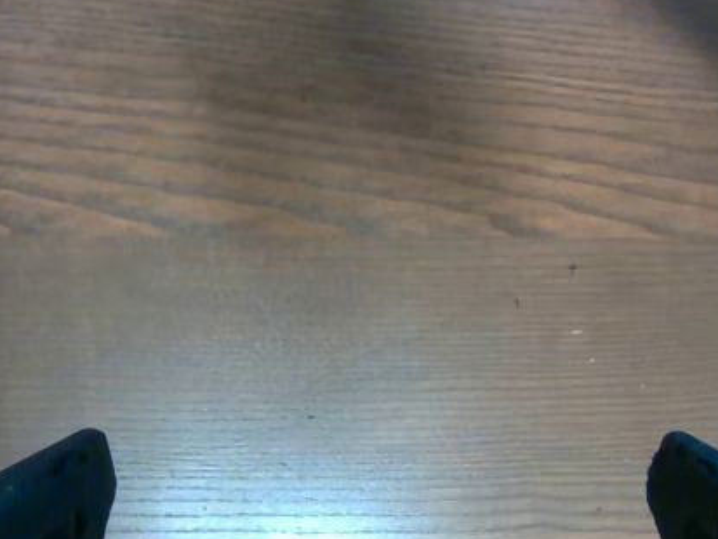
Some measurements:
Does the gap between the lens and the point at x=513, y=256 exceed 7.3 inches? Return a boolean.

True

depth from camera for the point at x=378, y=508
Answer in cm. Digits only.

29.0

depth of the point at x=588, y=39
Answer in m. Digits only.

0.323

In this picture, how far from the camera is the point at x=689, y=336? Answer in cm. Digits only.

31.7

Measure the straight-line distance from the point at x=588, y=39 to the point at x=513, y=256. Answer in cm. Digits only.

13.8

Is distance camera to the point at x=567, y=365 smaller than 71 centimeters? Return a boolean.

True

